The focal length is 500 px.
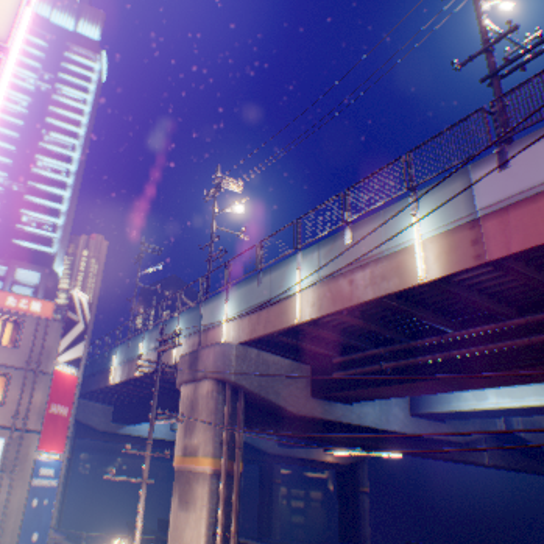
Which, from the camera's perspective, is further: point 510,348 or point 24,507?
point 24,507

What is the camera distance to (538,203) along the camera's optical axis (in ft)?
37.5

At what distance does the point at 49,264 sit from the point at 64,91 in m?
25.0

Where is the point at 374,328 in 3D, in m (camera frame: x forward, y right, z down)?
(17.00, 3.10, 1.68)

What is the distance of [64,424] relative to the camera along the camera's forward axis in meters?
28.1

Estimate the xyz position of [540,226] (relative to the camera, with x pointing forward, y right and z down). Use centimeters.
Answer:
(1129, 534, -102)

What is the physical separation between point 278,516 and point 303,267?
185 ft

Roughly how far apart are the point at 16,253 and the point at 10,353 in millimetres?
32110

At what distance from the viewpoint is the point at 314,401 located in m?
21.4

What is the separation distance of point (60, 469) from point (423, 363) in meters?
21.3

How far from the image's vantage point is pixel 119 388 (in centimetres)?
3570

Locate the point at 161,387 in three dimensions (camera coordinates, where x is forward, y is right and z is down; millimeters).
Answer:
(32181, -7327, 7300)

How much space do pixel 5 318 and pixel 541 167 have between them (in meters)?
26.0

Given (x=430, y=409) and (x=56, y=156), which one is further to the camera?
(x=56, y=156)

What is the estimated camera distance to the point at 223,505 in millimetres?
18206

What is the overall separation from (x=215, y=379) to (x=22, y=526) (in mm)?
14149

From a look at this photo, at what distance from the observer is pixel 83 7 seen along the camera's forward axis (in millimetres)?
68061

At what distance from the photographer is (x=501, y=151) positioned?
12.3 metres

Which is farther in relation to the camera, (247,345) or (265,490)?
(265,490)

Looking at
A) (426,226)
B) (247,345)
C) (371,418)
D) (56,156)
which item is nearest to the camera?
(426,226)

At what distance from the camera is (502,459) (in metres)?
29.2

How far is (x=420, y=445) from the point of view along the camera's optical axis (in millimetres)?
26115

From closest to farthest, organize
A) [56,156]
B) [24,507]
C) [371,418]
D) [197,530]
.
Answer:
1. [197,530]
2. [371,418]
3. [24,507]
4. [56,156]
